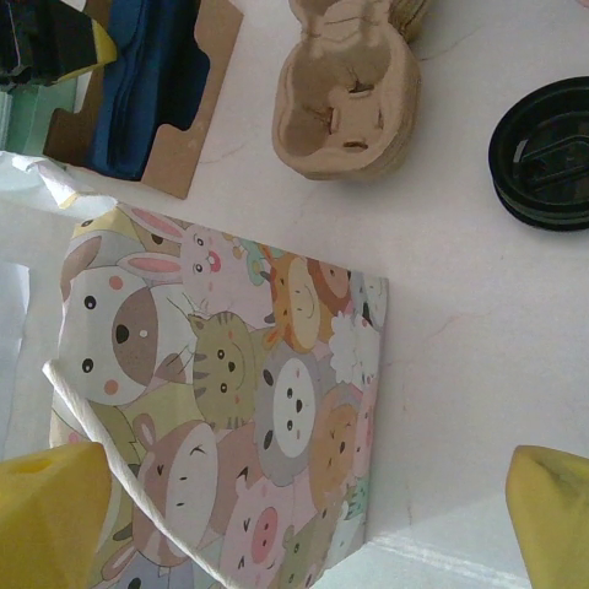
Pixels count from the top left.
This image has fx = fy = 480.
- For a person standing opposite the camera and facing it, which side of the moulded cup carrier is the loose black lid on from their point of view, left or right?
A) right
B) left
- B
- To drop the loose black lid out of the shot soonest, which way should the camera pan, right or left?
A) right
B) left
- B
